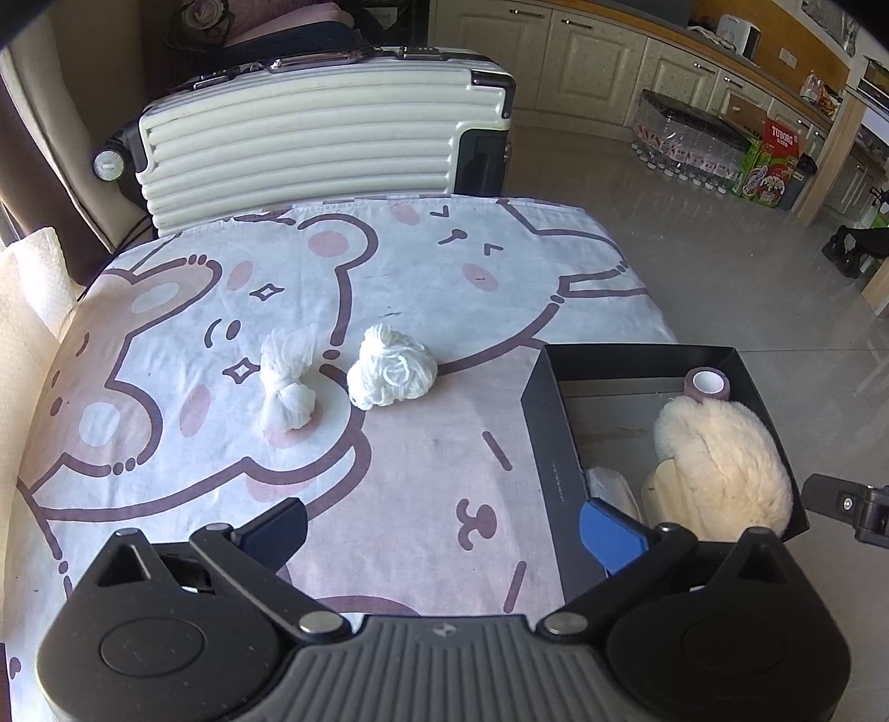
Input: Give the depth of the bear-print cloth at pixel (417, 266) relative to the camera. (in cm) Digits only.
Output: 42.0
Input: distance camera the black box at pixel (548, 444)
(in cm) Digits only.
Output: 27.9
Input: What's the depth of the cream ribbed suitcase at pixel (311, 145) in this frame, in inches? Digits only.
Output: 15.9
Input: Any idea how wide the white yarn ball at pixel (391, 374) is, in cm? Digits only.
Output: 5.8
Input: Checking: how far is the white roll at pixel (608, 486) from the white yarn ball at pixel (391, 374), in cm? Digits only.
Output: 17.1
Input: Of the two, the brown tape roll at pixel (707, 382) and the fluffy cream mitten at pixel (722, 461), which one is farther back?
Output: brown tape roll
